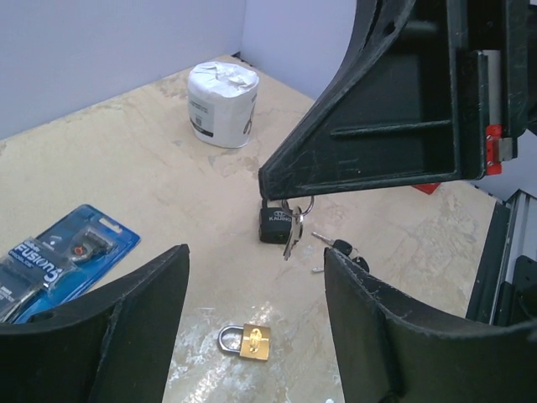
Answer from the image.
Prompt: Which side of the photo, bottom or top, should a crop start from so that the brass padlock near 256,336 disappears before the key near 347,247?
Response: bottom

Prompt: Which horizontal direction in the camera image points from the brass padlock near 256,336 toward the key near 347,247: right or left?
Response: right

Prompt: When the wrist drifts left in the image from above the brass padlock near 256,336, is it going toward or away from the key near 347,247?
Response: away from

